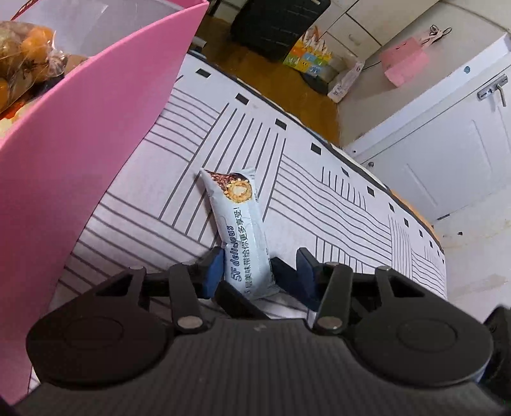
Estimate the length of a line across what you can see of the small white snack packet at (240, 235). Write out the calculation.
Real size ~ 8.7 cm
Endpoints: (228, 173), (253, 299)
Size in the image = sqrt((253 - 228)**2 + (299 - 173)**2) = 128 px
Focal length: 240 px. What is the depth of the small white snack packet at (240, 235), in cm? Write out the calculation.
Distance from the camera = focal length * real size / size in the image = 240 * 8.7 / 128 = 16.3 cm
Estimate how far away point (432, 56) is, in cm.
77.9
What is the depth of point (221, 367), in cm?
4.4
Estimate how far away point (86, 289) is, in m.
0.10
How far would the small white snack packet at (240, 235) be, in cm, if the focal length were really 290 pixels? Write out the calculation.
Distance from the camera = focal length * real size / size in the image = 290 * 8.7 / 128 = 19.7 cm
